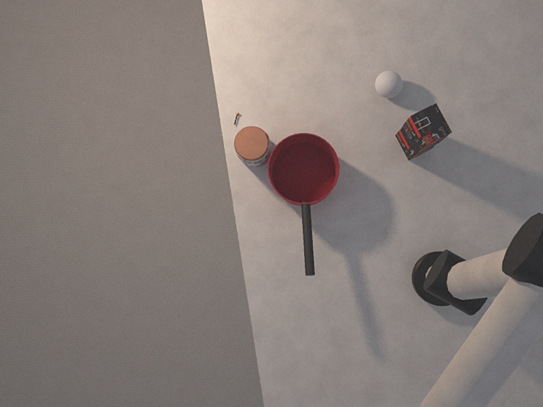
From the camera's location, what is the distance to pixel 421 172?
141.9 centimetres

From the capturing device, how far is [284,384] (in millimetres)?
1398

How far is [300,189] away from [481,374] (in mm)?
711

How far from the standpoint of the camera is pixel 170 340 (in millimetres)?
2178

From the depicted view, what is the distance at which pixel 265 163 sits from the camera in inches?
56.25

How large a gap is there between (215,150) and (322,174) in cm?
87.9

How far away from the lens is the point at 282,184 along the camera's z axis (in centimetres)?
143.4

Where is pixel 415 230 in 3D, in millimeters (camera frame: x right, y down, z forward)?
(357, 66, 1408)

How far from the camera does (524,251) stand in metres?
0.779

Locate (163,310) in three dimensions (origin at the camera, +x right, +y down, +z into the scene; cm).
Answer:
(-41.4, 41.1, 218.8)

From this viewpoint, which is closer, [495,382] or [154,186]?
[495,382]

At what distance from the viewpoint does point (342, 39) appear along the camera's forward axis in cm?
145.9

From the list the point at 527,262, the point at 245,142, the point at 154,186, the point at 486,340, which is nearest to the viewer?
the point at 527,262

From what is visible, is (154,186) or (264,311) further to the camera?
(154,186)

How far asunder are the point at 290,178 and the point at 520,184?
22.25 inches

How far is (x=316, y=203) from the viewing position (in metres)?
1.409

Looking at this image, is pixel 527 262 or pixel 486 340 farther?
pixel 486 340

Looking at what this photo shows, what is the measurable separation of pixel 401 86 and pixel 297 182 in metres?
0.345

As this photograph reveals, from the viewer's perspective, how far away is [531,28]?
1.431m

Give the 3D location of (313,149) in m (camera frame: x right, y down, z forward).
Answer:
(0.107, -0.136, 1.436)

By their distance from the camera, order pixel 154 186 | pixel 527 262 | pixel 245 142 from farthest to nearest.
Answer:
pixel 154 186
pixel 245 142
pixel 527 262

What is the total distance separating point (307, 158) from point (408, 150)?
0.815 feet

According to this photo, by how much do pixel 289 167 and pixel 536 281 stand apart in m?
0.761
